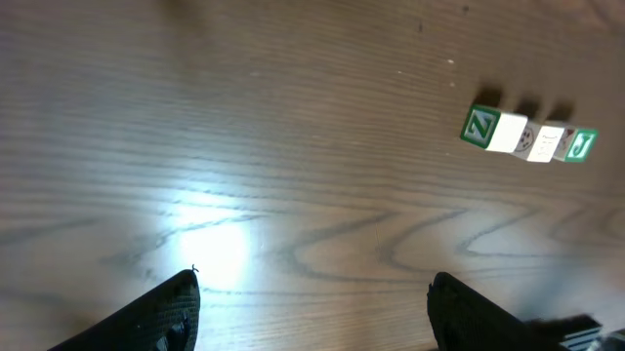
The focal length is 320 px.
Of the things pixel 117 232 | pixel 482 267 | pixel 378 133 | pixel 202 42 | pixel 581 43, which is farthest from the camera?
pixel 482 267

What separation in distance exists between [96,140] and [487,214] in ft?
1.112

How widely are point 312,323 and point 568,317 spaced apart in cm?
46.1

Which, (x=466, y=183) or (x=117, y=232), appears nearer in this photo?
(x=117, y=232)

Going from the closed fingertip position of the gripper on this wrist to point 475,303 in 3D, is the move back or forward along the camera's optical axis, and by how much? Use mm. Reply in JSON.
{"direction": "back", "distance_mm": 22}

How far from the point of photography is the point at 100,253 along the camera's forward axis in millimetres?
202

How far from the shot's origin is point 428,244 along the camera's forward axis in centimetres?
30.9

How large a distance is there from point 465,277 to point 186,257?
296mm

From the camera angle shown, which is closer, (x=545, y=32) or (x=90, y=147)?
(x=90, y=147)

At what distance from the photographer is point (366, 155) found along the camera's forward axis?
9.56 inches

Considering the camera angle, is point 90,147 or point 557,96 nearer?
point 90,147

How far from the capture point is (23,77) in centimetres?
15.5

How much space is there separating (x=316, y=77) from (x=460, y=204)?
19.1 cm

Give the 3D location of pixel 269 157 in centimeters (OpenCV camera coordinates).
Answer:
(-3.1, -1.3, 21.6)

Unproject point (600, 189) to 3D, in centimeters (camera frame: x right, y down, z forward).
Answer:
(34.3, 1.6, 37.7)

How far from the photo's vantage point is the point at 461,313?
0.254ft

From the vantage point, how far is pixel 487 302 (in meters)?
0.072

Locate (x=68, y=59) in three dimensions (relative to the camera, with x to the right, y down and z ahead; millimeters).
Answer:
(-124, -59, 158)

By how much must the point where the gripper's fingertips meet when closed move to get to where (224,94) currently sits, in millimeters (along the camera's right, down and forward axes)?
(-54, -83, 95)

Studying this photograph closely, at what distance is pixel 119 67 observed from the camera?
6.56 inches

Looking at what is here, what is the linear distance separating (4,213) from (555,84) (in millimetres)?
416

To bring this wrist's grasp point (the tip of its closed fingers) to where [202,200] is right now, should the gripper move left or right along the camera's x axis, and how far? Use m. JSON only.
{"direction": "left", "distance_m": 0.074}

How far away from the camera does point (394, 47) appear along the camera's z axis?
0.215m

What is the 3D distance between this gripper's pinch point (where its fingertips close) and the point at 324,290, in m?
0.203

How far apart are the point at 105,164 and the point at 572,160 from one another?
37.2 centimetres

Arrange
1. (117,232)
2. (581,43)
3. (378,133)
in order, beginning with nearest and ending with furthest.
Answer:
(117,232) → (378,133) → (581,43)

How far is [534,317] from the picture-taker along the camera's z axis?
1.499ft
